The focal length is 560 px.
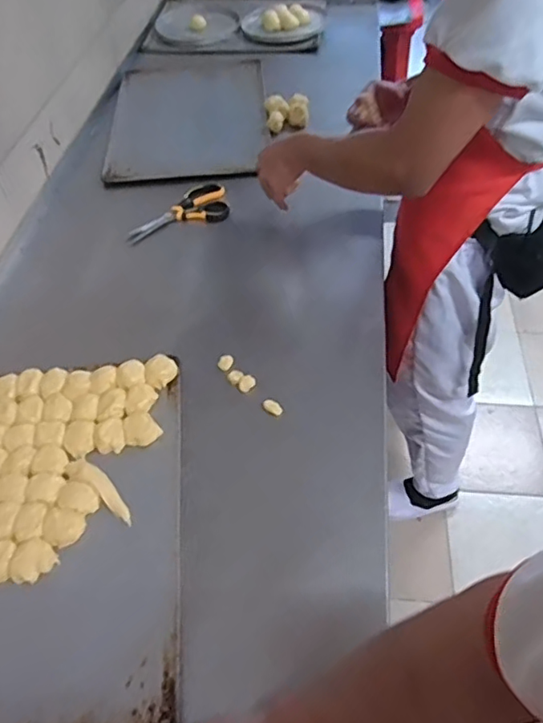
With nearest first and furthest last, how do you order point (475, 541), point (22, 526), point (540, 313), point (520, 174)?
1. point (22, 526)
2. point (520, 174)
3. point (475, 541)
4. point (540, 313)

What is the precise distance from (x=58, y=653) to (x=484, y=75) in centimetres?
70.6

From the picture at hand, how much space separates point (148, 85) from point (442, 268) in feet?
2.77

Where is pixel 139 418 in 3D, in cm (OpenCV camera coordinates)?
(-16.7, 7.3, 71.2)

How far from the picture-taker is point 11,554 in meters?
0.61

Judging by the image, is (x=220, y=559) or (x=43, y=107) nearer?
(x=220, y=559)

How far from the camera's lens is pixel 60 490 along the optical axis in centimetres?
65.7

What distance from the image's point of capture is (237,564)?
0.60m

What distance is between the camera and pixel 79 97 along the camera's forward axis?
1.17 meters

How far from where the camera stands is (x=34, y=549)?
24.09 inches

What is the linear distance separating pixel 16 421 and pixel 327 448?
396mm

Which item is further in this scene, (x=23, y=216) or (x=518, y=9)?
(x=23, y=216)

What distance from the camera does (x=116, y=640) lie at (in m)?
0.56

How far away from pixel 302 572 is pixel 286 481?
0.341ft

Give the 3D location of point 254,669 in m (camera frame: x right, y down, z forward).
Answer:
(-0.016, 0.295, 0.536)

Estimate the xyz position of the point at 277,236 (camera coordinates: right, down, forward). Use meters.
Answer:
(0.010, -0.217, 0.969)

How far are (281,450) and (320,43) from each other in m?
1.23

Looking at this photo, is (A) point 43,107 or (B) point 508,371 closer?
(A) point 43,107

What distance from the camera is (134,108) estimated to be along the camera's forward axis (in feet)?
3.95

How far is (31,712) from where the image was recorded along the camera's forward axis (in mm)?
528

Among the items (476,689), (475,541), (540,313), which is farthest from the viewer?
(540,313)

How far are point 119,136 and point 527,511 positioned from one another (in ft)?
4.51

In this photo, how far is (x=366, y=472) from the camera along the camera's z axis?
65.6 cm
